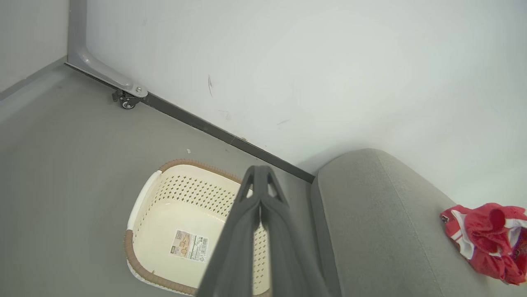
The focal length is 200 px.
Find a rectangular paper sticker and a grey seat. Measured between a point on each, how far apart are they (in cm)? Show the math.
Rectangular paper sticker: at (189, 244), depth ≈ 45.0 cm
Grey seat: at (390, 256), depth ≈ 43.9 cm
Offset across the image ≈ 45.0 cm
Depth offset = 45.0 - 43.9 = 1.1 cm
Total distance = √(offset across the image² + depth offset²) = √(45.0² + 1.1²) = 45.0 cm
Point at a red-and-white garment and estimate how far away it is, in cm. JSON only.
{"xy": [486, 229], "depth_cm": 40.2}
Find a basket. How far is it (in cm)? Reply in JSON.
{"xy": [183, 202], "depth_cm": 48.0}
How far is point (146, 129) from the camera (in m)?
0.559
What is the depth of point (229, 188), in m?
0.466
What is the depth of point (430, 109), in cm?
60.4
